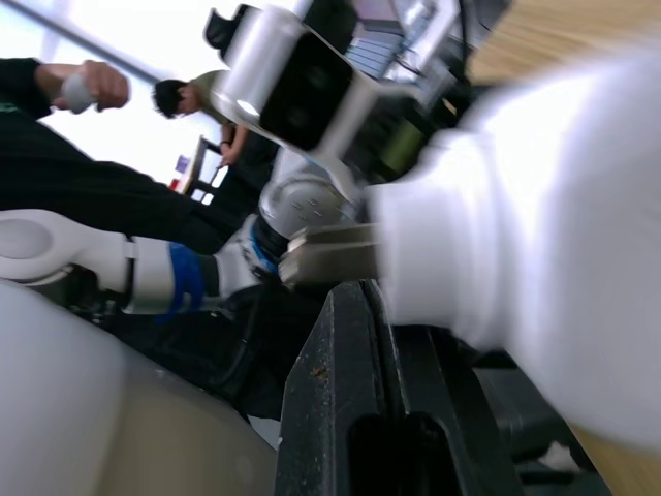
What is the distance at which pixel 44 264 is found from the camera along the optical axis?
26.1cm

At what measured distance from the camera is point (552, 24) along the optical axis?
1.553 feet

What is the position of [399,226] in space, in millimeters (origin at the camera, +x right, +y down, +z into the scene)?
(11, -4, 63)

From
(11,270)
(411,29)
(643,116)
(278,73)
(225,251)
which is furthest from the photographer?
(411,29)

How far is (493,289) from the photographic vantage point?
0.061m

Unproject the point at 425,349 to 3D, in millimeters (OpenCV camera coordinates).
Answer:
(16, 16, 66)

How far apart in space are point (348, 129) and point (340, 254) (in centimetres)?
10.7

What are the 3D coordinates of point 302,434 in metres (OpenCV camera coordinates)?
(-0.004, 0.028, 0.061)

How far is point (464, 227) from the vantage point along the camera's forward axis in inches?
2.42

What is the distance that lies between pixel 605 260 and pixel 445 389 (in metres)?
0.031

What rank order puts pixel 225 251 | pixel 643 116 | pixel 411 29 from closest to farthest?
pixel 643 116 < pixel 225 251 < pixel 411 29

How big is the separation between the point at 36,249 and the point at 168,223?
65.3cm

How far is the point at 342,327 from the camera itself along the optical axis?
7.1 cm

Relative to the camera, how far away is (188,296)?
13.26 inches

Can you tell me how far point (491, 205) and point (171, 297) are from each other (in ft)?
1.022

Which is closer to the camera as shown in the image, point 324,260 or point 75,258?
point 324,260

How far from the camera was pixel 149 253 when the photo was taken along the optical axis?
0.324 meters

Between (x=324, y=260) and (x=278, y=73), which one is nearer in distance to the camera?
(x=324, y=260)

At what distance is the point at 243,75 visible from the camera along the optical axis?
14.7cm

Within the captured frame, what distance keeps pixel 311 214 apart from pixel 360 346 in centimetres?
24.4

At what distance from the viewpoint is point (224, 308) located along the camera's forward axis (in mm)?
358

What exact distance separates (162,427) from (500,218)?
9.05 inches

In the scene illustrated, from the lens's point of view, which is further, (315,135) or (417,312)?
(315,135)
